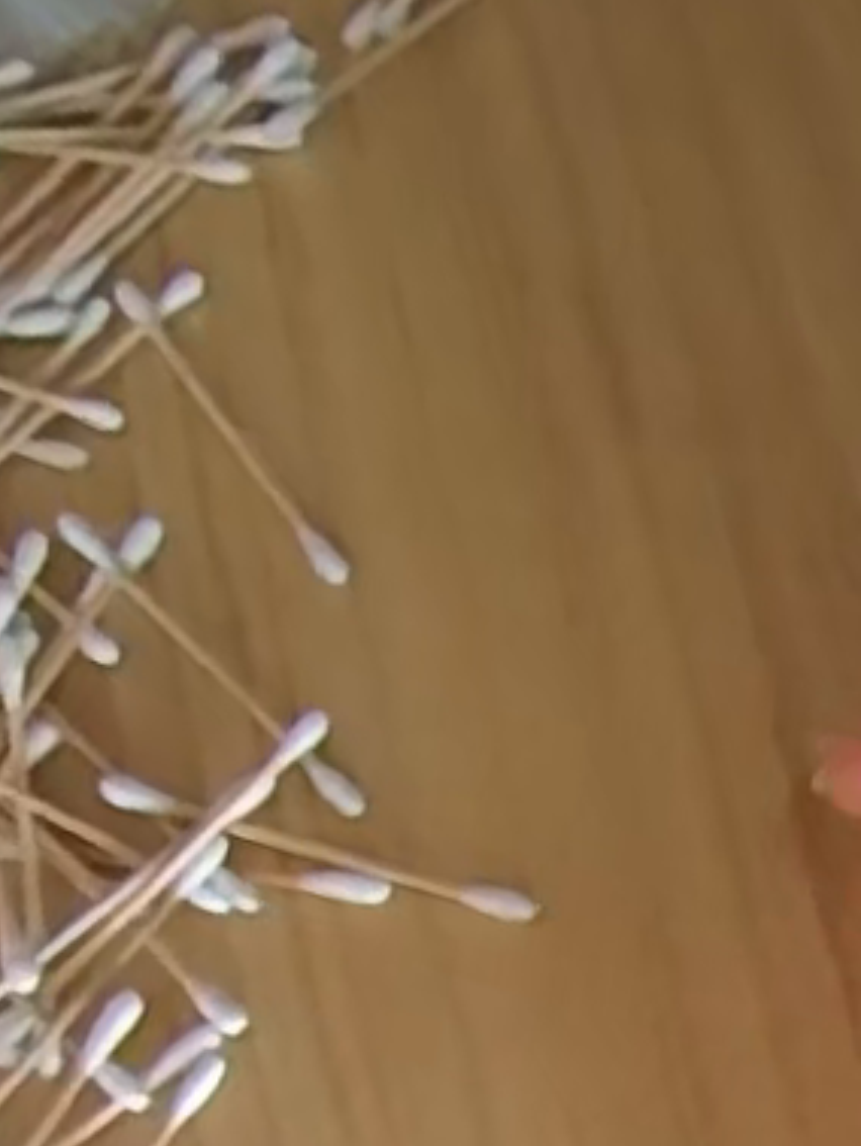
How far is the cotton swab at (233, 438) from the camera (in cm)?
32.2
